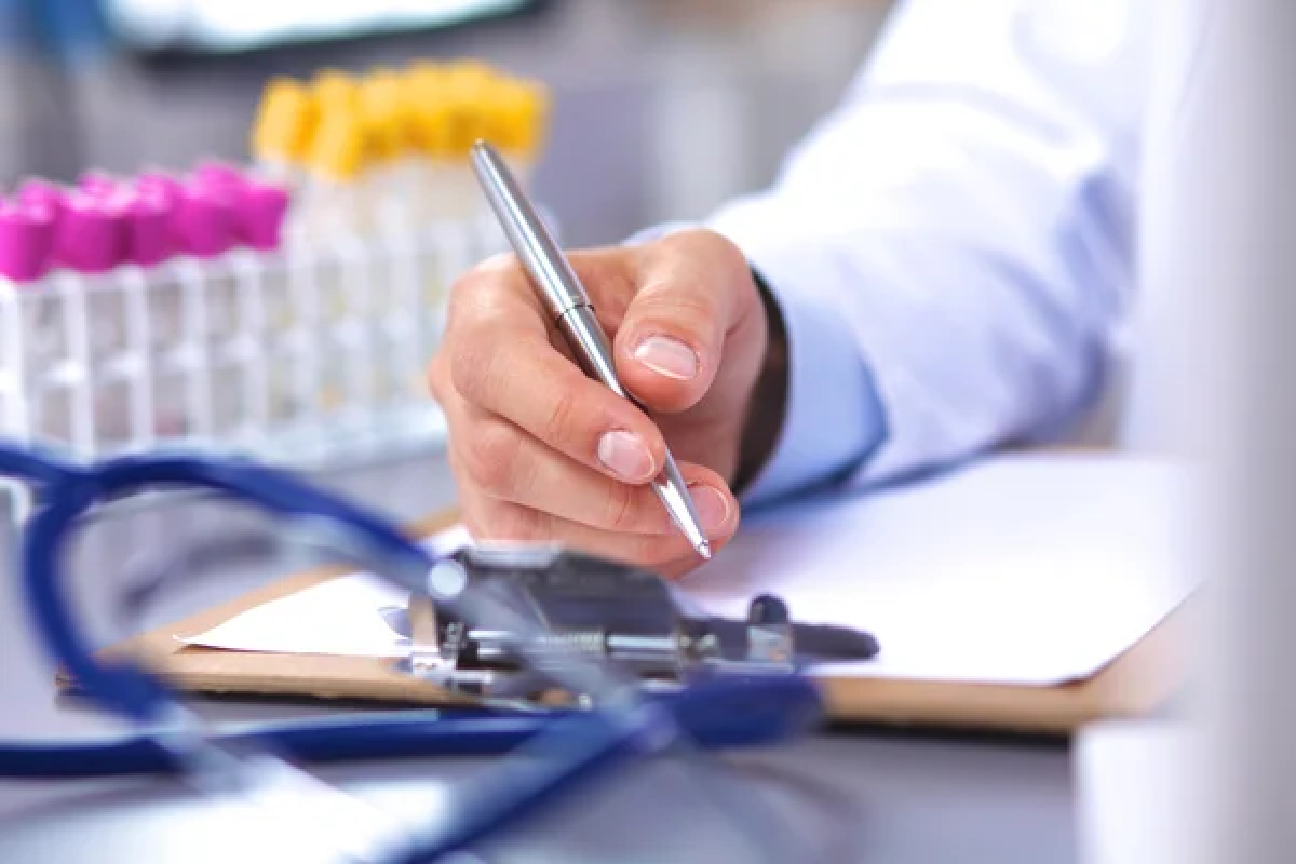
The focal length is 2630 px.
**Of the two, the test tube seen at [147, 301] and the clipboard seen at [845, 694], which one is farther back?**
test tube

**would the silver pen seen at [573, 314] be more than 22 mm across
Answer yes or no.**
no

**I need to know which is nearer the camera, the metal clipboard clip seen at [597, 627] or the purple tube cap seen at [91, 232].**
metal clipboard clip

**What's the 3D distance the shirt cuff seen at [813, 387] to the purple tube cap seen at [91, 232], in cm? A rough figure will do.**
26

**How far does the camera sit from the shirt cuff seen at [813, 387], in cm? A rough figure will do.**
78

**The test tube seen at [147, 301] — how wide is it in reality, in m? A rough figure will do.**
0.02

